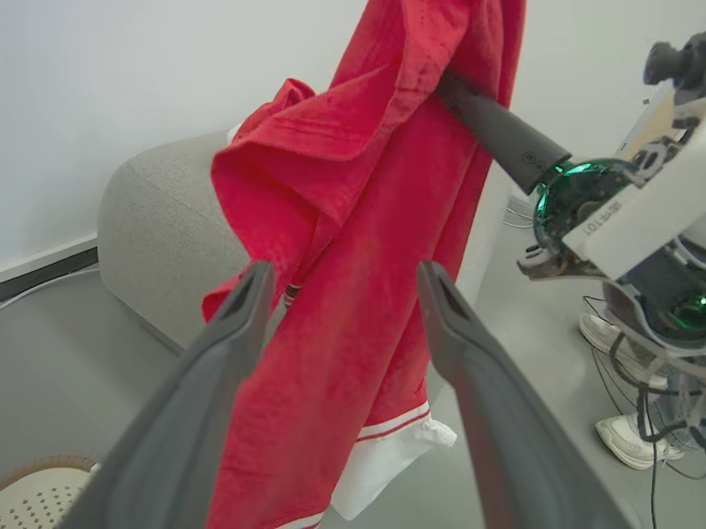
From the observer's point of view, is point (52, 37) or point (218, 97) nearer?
point (52, 37)

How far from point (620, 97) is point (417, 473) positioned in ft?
4.144

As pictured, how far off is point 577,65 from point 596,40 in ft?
0.254

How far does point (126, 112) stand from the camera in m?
0.558

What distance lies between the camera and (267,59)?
2.477 feet

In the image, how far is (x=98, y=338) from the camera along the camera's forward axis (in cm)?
54.8

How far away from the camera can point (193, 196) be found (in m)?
0.431

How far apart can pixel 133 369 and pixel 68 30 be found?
482 mm

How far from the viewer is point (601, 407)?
2.678ft

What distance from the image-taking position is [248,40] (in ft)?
2.222

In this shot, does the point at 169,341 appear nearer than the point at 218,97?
Yes

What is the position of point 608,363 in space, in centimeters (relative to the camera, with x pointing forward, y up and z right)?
(94.9, -25.2, 64.9)

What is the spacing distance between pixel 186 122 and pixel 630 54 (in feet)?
4.147

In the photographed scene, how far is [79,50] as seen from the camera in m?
0.445

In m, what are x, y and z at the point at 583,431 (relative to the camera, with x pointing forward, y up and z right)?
(0.746, -0.335, 0.460)

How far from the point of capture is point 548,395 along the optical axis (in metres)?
0.790

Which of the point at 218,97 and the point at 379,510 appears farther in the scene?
the point at 218,97

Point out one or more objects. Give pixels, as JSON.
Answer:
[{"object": "hanging cloth", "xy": [361, 220]}]
